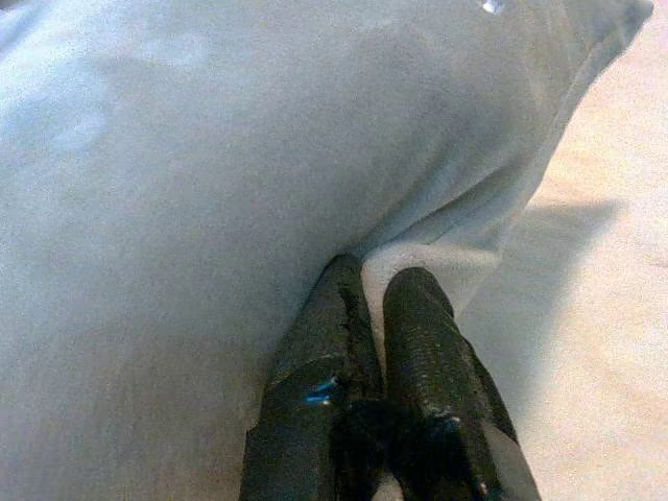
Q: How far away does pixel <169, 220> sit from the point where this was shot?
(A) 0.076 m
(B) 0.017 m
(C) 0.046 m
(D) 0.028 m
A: (A) 0.076 m
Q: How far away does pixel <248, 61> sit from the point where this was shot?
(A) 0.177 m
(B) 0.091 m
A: (B) 0.091 m
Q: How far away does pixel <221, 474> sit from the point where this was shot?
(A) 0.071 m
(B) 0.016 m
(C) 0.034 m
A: (A) 0.071 m
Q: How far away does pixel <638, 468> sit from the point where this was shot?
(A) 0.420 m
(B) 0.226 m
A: (B) 0.226 m
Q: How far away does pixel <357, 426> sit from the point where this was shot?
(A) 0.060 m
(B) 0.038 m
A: (A) 0.060 m
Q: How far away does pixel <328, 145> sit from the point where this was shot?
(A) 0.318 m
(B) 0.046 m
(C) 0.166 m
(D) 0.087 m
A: (D) 0.087 m
